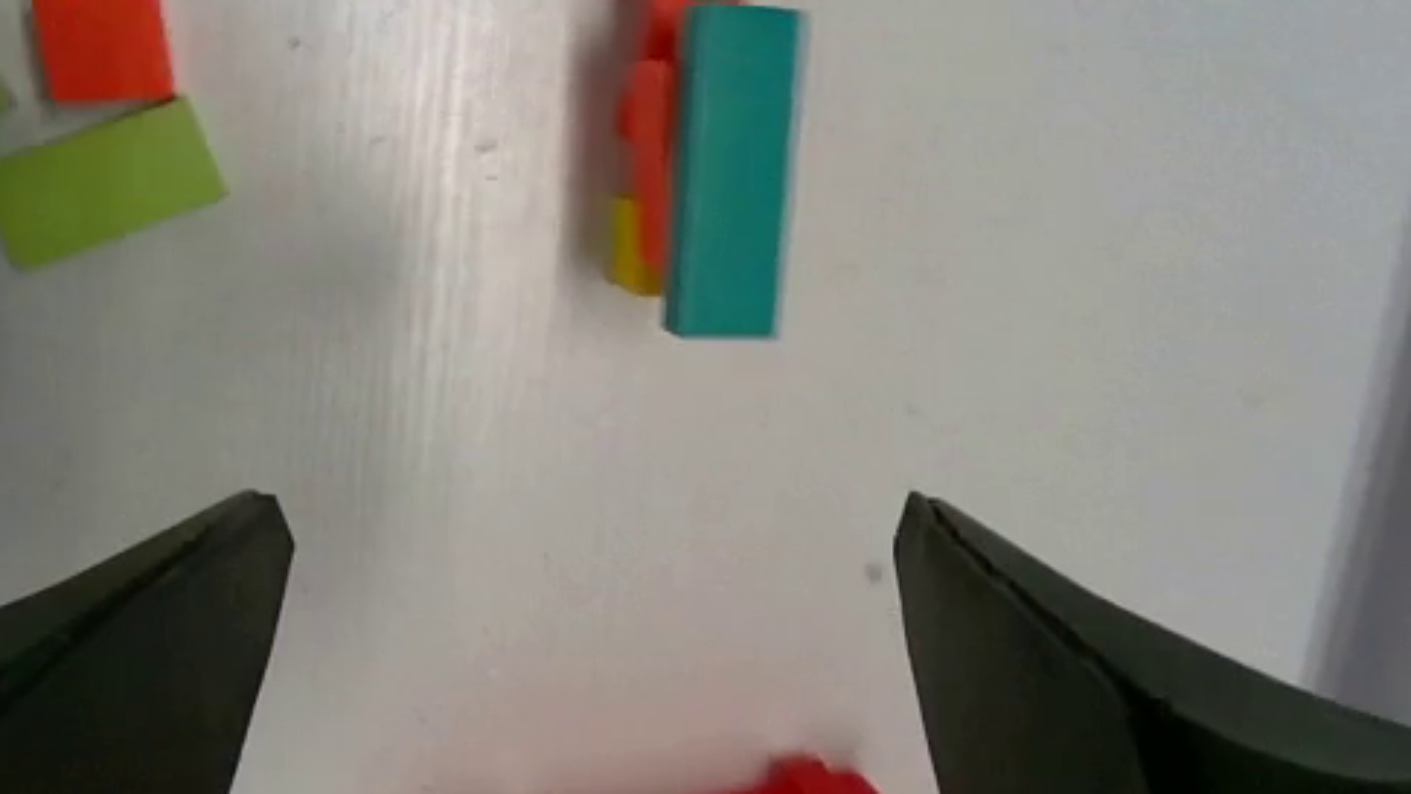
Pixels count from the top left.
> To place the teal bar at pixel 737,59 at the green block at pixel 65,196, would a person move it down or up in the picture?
Down
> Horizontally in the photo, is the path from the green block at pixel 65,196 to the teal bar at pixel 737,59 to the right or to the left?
Right
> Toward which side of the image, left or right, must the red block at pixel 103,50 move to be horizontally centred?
Right
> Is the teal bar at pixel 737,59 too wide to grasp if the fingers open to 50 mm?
No
